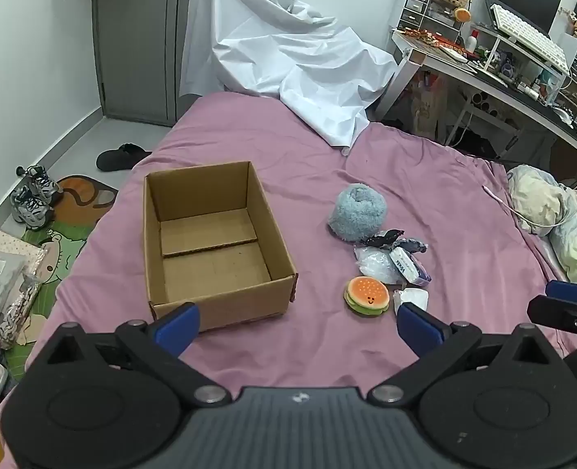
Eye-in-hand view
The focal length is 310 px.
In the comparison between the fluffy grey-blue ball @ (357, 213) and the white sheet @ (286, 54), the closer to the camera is the fluffy grey-blue ball.
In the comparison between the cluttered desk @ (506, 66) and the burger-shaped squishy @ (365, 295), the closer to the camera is the burger-shaped squishy.
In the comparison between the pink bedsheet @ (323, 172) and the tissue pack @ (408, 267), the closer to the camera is the tissue pack.
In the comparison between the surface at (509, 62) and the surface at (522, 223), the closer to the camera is the surface at (522, 223).
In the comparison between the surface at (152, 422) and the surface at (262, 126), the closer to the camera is the surface at (152, 422).
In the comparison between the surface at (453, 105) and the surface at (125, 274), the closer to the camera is the surface at (125, 274).
